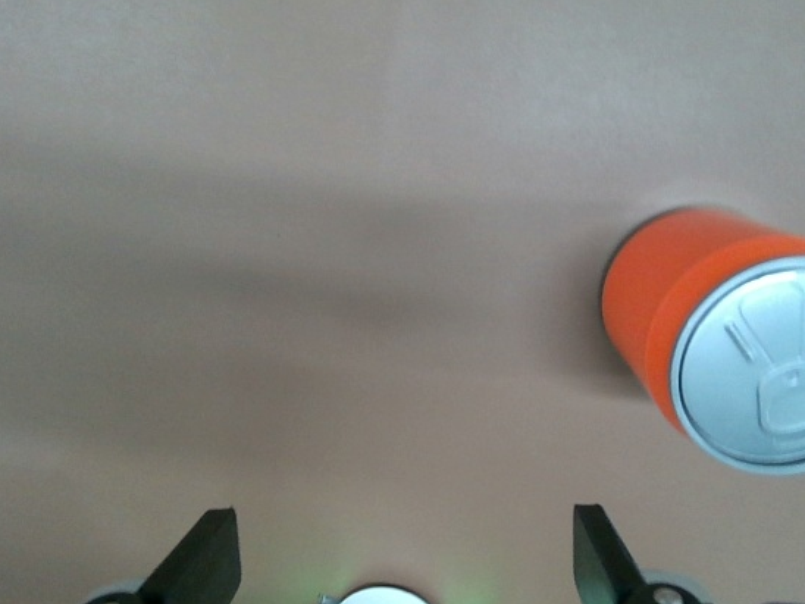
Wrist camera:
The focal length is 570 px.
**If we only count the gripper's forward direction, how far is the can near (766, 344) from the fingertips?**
About 0.22 m along the axis.

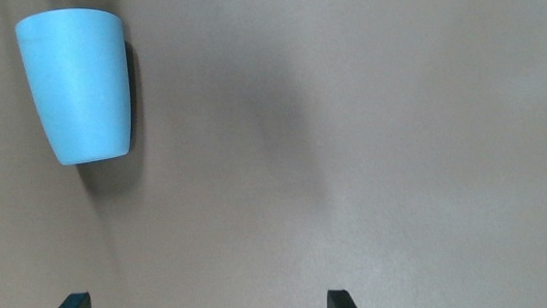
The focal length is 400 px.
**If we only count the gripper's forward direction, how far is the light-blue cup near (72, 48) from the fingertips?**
About 0.13 m along the axis.

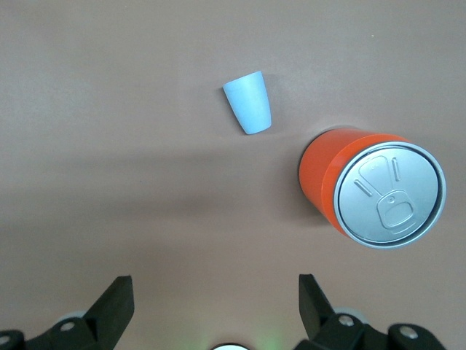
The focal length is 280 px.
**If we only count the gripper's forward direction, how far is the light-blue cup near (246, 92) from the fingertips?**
About 0.37 m along the axis.

